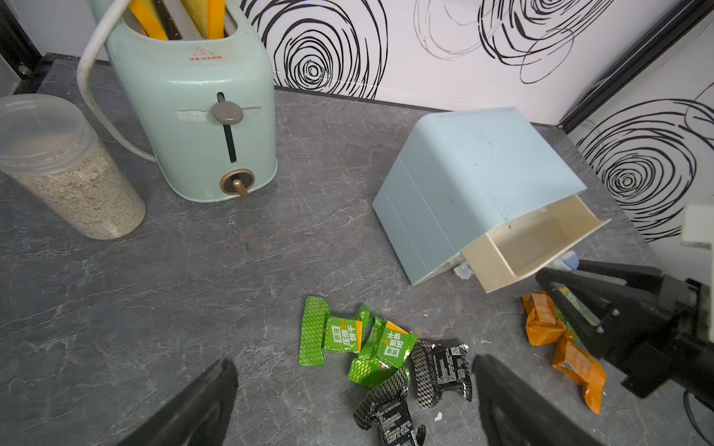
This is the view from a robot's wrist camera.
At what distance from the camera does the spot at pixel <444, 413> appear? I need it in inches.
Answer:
About 11.3 inches.
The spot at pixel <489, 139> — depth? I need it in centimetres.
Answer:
About 27.2 centimetres.
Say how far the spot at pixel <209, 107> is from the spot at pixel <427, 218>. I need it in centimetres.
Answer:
About 23.7 centimetres.
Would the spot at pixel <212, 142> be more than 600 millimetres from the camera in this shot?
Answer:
No.
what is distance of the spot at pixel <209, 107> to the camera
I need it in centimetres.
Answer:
About 21.6 centimetres.
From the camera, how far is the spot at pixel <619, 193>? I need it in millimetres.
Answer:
About 654 millimetres.
